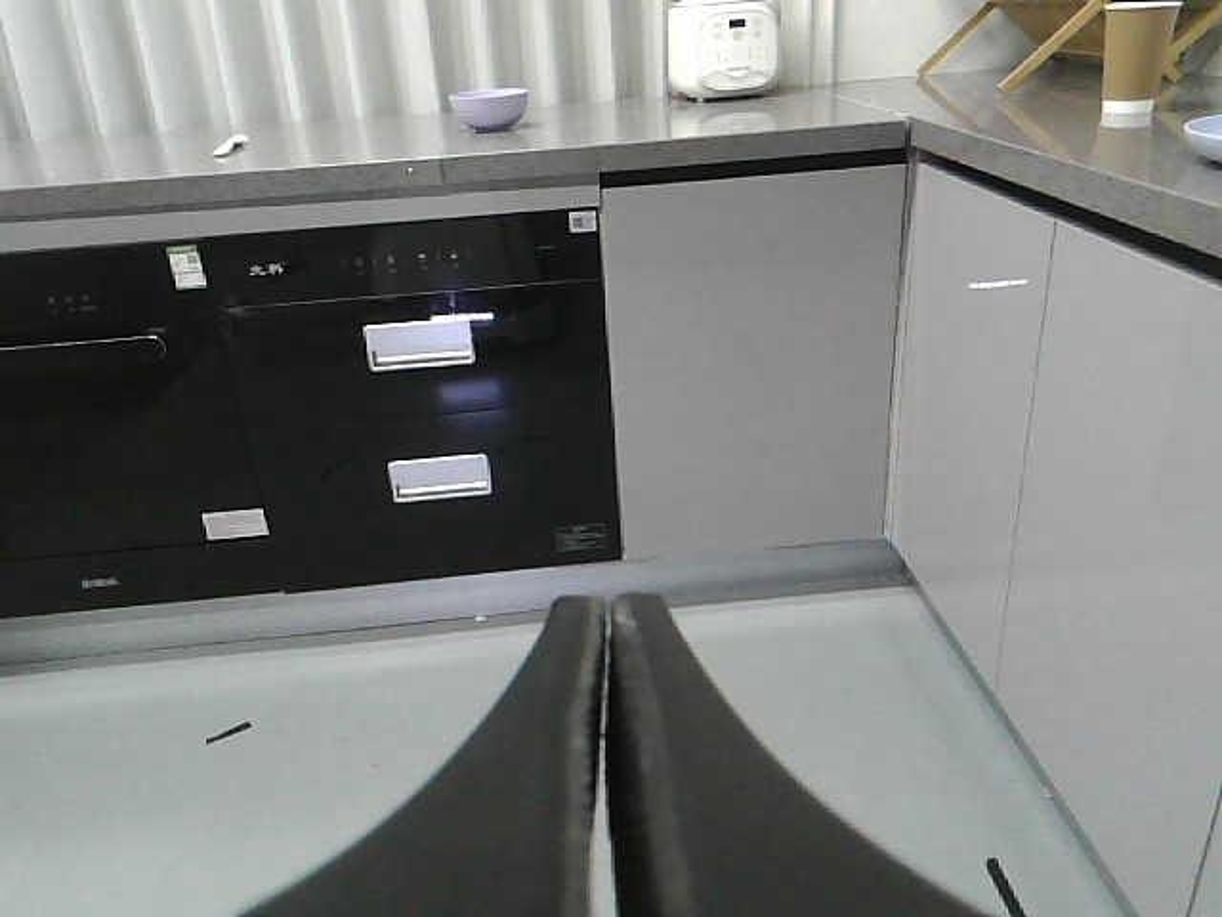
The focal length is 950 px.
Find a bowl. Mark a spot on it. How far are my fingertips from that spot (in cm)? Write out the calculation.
Where the fingertips would meet: pixel (611, 664), depth ≈ 12.0 cm
Bowl: pixel (491, 107), depth ≈ 153.1 cm
Forward = object depth - fingertip depth = 153.1 - 12.0 = 141.1 cm
Right of the fingertips ≈ -19.2 cm
Down from the fingertips ≈ -54.4 cm
Straight-line distance = √(forward² + right² + down²) = √(141.1² + (-19.2)² + (-54.4)²) = 152.4 cm
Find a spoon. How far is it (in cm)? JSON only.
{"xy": [231, 144], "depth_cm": 156.5}
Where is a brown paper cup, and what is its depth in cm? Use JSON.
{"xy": [1140, 63], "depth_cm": 121.7}
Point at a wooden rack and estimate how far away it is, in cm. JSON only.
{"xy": [1056, 39], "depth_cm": 146.6}
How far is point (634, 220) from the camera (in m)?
1.411
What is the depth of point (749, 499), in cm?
163.6
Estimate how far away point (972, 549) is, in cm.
131.6
